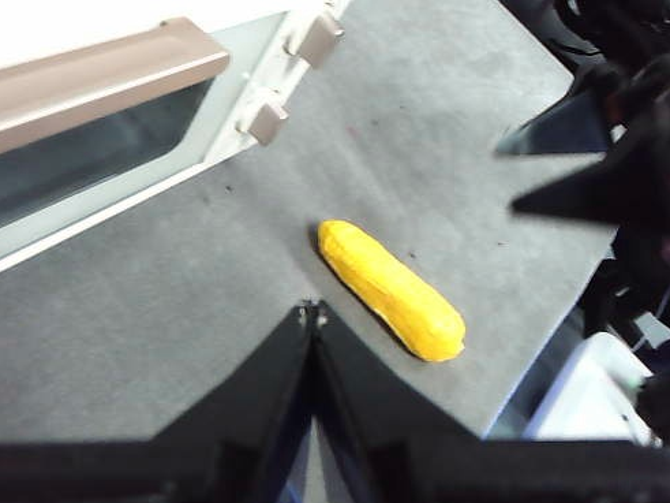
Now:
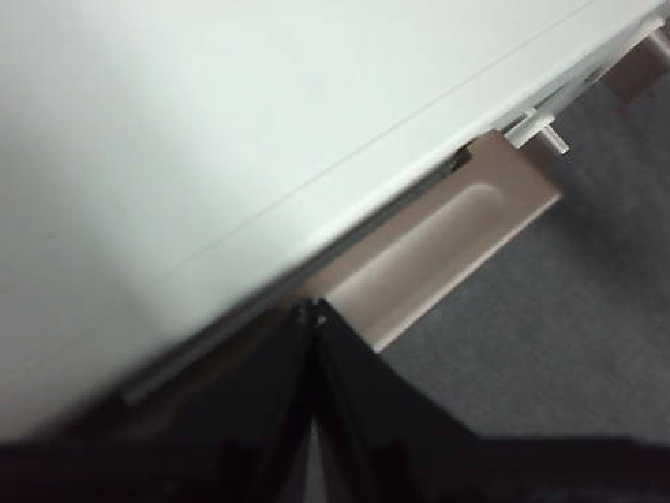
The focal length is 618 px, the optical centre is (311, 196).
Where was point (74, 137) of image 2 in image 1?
out of view
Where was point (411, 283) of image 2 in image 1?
[112, 74]
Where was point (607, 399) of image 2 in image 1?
hidden
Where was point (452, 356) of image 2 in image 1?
[206, 297]
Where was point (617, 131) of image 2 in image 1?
[347, 146]
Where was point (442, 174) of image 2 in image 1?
[148, 34]
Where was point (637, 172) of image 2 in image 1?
[362, 175]
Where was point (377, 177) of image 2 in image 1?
[88, 0]
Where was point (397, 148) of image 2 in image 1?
out of view
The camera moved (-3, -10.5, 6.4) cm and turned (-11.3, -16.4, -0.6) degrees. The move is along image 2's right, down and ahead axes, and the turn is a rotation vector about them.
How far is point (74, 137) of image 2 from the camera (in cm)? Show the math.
Match in image 1: out of view, so can't triangulate
Depth by eye ≈ 13.2 cm
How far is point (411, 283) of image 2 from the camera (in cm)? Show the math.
Match in image 1: (112, 74)
Lens distortion: small
Without the rotation = (112, 74) rotated by (11.3, 16.4, 0.6) degrees = (292, -52)
Disparity in y = -52 - 283 = -335 px
Pixels from centre = -52 - 196 = -248 px
Depth = (focal length × move down - pixels from centre × move ahead) / disparity = (618 × (-10.5) - (-248) × 6.4) / (-335) = (-6489 - (-1587.2)) / (-335) = -4901.8 / (-335) = 14.6 cm
